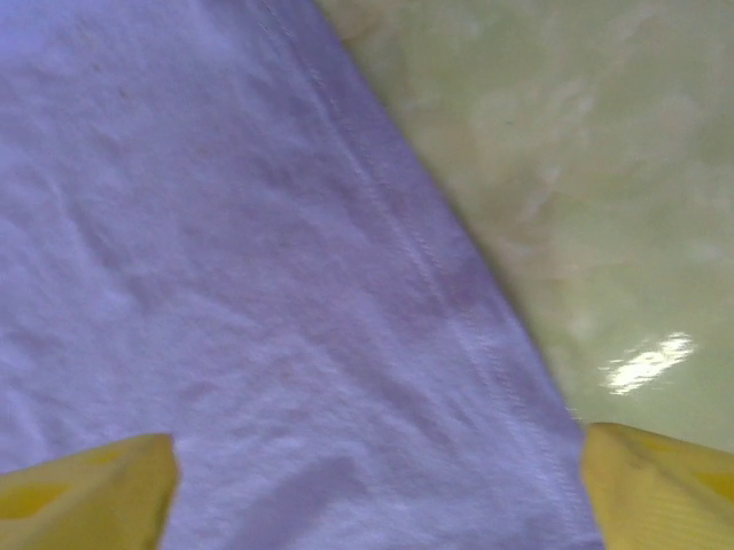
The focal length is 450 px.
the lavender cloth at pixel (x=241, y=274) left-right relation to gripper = left
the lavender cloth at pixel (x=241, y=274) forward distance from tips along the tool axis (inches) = 4
